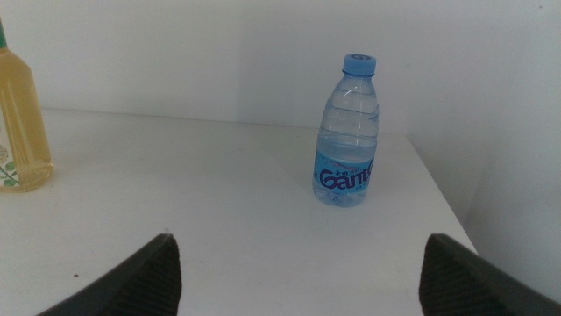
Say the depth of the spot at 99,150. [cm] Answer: 52.2 centimeters
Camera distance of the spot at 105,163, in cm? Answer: 49.2 centimeters
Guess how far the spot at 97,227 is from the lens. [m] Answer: 0.382 meters
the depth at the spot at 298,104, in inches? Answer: 24.2 inches
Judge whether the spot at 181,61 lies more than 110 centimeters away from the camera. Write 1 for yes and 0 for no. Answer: 0
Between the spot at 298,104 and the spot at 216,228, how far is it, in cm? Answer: 28.6 centimeters
